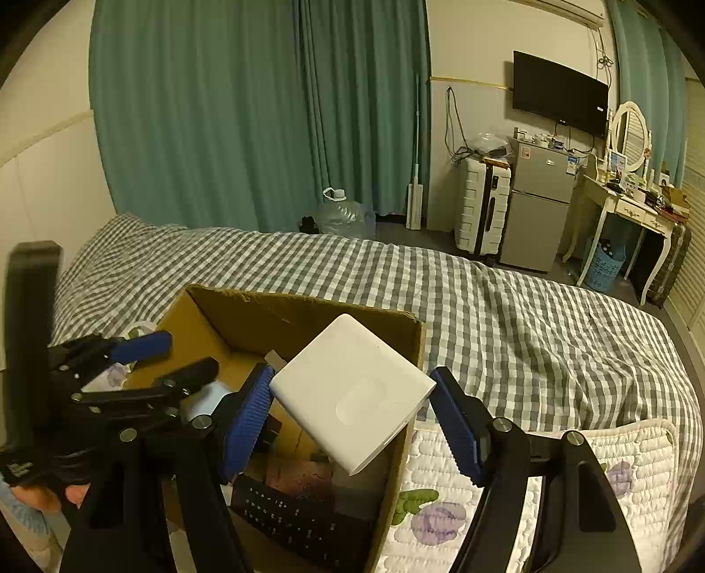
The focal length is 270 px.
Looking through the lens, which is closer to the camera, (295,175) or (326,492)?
(326,492)

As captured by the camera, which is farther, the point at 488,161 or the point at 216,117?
the point at 488,161

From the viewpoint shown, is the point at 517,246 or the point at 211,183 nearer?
the point at 211,183

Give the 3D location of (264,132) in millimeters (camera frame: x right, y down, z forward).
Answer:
(-539, -951, 1435)

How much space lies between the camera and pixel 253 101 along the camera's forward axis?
125.9cm

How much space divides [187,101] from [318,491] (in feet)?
4.722

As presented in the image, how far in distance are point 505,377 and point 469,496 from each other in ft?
0.438

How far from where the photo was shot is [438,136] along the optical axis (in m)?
1.650

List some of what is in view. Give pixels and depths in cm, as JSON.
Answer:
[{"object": "white square block", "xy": [353, 388], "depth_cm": 9.8}]

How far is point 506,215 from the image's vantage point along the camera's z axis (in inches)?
56.33

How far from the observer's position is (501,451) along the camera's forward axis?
59 millimetres

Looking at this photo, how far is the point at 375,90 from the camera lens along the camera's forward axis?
5.280ft

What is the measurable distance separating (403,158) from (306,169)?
0.763 meters

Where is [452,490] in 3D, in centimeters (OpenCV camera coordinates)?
(8.8, 17.7, 17.9)

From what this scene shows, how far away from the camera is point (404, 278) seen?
0.361m

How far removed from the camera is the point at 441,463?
0.201m

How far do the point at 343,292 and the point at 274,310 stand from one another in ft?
0.462

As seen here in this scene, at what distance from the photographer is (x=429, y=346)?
28.9 centimetres
